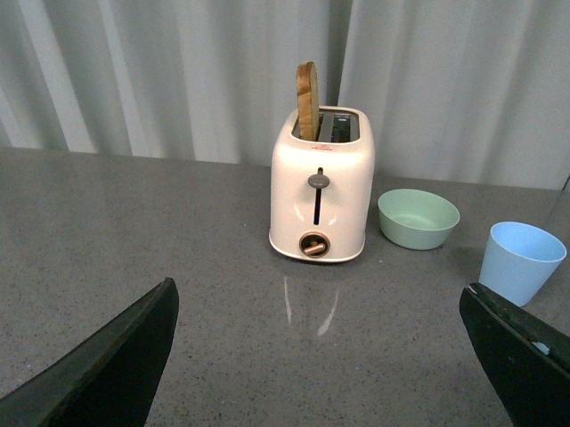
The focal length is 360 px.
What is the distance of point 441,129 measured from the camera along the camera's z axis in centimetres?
67.5

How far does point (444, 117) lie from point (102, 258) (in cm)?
62.7

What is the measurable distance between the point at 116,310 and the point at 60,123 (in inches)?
22.61

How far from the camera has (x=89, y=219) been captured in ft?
1.897

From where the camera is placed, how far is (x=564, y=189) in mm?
709

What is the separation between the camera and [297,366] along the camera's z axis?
34.9 centimetres

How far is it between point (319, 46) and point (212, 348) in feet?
1.685

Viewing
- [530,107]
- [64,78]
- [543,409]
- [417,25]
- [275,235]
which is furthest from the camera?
[64,78]

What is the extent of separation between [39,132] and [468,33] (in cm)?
91.0

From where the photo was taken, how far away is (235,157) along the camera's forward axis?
30.38 inches

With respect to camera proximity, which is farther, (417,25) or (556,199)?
(556,199)

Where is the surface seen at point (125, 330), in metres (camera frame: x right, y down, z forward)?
(-0.034, 0.024, 0.076)

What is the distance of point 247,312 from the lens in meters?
0.409

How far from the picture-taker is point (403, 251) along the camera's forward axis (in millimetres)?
517

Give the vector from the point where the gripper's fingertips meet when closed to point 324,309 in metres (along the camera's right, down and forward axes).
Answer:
(0.038, 0.085, 0.314)

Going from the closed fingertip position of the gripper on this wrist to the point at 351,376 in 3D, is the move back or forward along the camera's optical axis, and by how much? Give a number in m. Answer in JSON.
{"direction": "forward", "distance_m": 0.239}

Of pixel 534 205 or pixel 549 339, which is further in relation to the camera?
pixel 534 205

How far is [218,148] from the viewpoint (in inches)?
30.02

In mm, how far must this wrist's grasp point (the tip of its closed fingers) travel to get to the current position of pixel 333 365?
281

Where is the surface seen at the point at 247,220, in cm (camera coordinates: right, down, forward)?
(-6.1, 0.3, 58.1)

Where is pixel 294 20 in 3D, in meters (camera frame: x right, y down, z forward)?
(0.016, -0.328, 0.583)

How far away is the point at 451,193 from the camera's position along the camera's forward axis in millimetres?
688

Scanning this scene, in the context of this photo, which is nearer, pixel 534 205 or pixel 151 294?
pixel 151 294

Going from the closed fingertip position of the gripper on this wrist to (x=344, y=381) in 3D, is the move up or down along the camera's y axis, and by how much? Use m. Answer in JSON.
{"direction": "down", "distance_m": 0.133}

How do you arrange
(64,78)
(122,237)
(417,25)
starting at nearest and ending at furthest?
(122,237)
(417,25)
(64,78)

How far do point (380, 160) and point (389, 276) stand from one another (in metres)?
0.346

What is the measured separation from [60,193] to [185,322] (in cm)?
43.3
